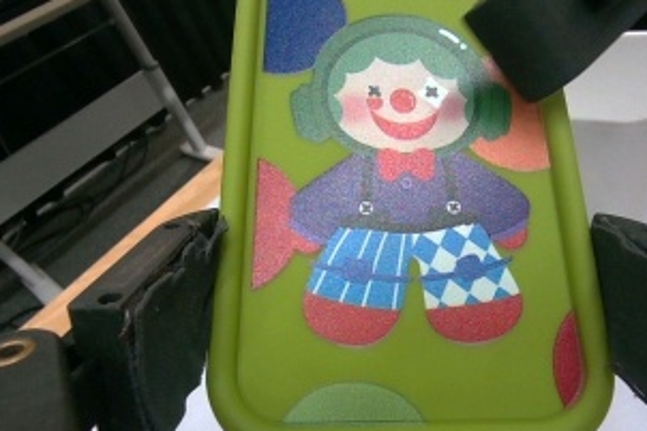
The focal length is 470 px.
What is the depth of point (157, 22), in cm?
212.3
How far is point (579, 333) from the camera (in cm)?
8.2
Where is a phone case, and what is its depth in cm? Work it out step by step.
Position in the image: (408, 337)
Edges: (223, 213), (583, 213)
Apparent span = 583 - 223 = 360 px
Actual span ~ 6.7 cm
Distance = focal length * actual span / apparent span = 470 * 6.7 / 360 = 8.7 cm
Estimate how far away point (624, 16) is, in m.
0.094
